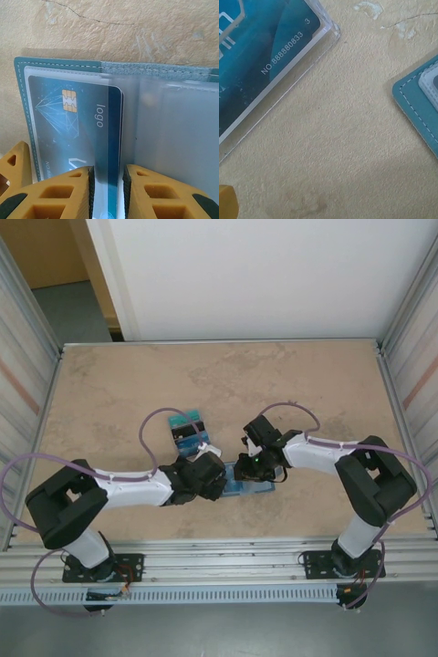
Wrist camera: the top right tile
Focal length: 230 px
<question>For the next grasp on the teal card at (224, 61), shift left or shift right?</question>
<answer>left</answer>
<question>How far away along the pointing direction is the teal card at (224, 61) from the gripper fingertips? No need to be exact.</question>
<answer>The teal card at (224, 61): 0.03 m.</answer>
